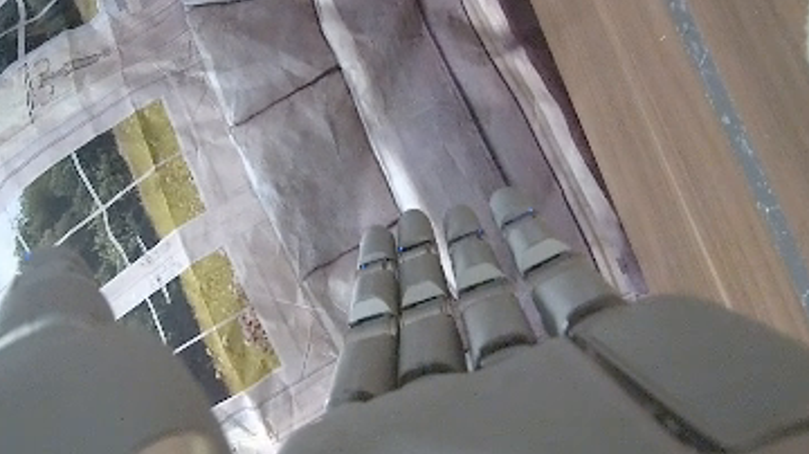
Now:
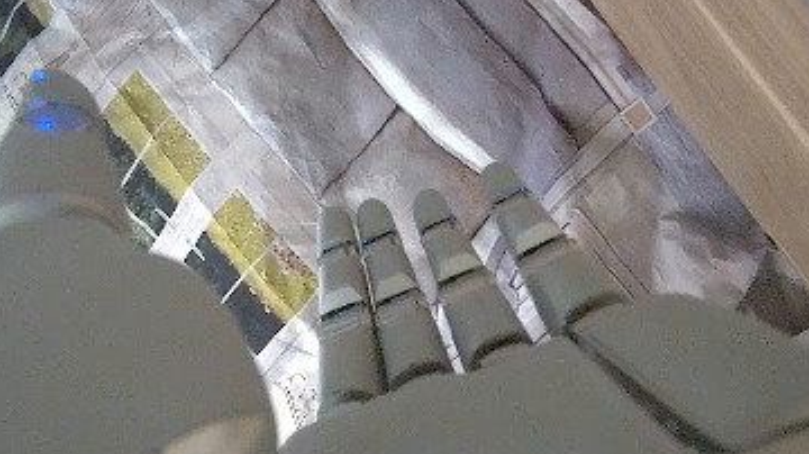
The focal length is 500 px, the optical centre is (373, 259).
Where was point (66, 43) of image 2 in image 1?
[99, 47]
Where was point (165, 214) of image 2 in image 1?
[143, 245]
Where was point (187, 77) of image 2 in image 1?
[207, 122]
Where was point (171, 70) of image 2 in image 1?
[194, 110]
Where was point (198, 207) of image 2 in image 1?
[179, 251]
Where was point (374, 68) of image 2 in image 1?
[389, 172]
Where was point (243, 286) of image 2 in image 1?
[201, 344]
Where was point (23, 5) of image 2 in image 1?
out of view
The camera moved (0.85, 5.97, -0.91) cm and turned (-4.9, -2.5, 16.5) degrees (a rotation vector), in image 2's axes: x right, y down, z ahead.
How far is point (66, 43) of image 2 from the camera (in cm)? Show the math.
Same point in image 1: (99, 47)
Lens distortion: small, but non-square pixels can throw off triangulation
Estimated depth ≈ 66.8 cm
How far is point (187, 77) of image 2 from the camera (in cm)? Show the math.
Same point in image 1: (207, 122)
Lens distortion: small, but non-square pixels can throw off triangulation
Estimated depth ≈ 60.3 cm
